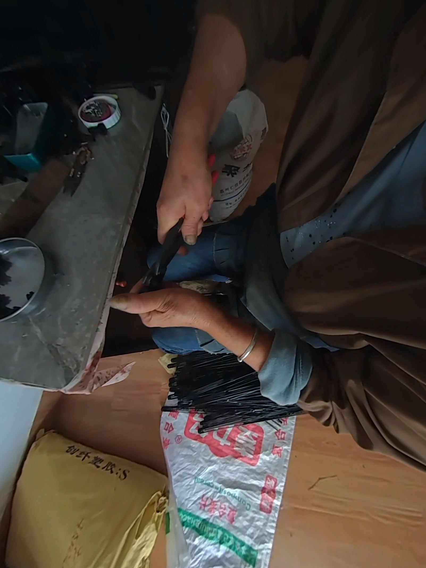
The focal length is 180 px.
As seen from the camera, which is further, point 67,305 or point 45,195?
point 45,195

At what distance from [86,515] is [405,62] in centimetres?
130.6

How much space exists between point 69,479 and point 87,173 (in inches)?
45.48

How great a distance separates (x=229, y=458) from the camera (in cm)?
86.3

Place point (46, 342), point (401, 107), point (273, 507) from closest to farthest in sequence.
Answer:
point (401, 107)
point (46, 342)
point (273, 507)

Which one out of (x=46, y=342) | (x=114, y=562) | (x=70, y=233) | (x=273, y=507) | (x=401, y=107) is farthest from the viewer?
(x=273, y=507)

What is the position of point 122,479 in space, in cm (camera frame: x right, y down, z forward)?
(-38.5, 82.8, 76.6)

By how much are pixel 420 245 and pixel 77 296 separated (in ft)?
1.34

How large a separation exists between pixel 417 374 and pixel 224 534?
1256 millimetres

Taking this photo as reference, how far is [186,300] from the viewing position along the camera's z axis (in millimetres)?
223

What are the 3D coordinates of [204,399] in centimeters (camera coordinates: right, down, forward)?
(-4.1, 54.7, 85.6)

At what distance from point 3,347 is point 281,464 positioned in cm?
113.3

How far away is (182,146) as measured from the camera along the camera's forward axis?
0.19 m

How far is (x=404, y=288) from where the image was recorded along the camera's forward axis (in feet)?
0.41

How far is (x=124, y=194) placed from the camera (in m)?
0.36

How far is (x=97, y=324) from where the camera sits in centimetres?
29.6

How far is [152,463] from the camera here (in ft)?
2.84

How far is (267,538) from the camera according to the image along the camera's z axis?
78.1 centimetres

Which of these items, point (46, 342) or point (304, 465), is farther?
point (304, 465)

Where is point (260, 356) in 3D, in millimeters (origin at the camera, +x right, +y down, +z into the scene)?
(60, 93, 230)

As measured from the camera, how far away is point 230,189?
1.05 m

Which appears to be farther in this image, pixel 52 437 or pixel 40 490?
pixel 52 437

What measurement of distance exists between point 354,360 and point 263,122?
38.54 inches
